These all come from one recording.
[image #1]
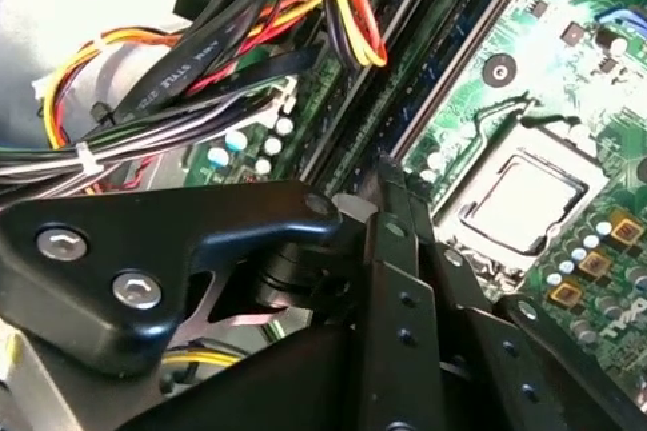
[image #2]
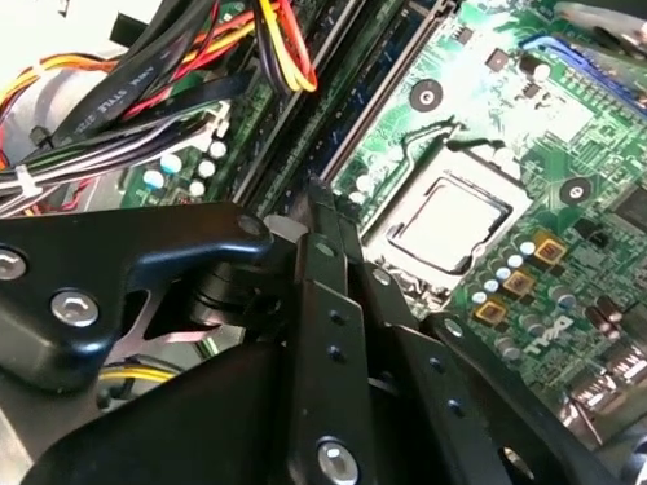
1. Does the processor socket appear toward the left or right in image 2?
Right
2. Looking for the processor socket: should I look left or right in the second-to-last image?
Right
